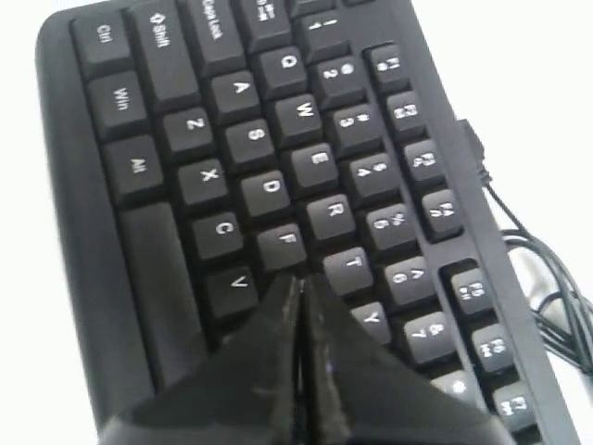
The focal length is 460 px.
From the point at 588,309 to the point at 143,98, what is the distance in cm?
18.2

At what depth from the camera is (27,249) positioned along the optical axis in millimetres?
159

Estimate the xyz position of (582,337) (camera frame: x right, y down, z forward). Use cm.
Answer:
(10.6, 5.0, 17.1)

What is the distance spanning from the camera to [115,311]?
0.475 ft

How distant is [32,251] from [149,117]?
0.062 m

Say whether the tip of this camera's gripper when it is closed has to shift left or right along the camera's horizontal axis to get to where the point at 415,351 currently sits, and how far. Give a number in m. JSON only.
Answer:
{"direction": "right", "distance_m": 0.037}

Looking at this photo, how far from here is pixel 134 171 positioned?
0.152 metres

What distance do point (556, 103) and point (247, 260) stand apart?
0.154m

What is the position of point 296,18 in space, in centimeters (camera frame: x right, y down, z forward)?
(0.0, -6.9, 17.0)

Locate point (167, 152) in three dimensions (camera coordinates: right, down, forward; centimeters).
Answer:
(-4.3, -1.7, 15.5)

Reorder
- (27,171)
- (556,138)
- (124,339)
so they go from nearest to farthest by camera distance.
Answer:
(124,339) < (27,171) < (556,138)

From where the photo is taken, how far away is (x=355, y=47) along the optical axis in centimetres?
17.2

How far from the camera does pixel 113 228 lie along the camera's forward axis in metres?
0.150

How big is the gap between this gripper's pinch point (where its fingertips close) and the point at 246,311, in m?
0.031

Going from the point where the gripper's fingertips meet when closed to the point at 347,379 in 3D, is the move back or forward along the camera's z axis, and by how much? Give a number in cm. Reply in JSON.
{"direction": "back", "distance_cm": 5.3}

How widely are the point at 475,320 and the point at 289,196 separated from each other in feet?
0.248

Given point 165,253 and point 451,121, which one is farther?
point 451,121

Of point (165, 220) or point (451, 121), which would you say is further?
point (451, 121)

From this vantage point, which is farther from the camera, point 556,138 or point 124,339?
point 556,138

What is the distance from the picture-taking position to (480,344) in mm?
151

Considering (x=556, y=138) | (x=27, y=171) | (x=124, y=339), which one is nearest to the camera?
(x=124, y=339)

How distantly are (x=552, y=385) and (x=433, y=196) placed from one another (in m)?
0.074

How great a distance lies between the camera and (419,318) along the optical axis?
0.495ft

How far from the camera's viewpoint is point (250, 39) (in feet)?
0.543

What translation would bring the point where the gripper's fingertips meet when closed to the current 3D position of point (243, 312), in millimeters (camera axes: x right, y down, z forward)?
(-18, 1, 26)

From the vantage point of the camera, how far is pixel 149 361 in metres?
0.143

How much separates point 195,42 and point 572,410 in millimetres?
195
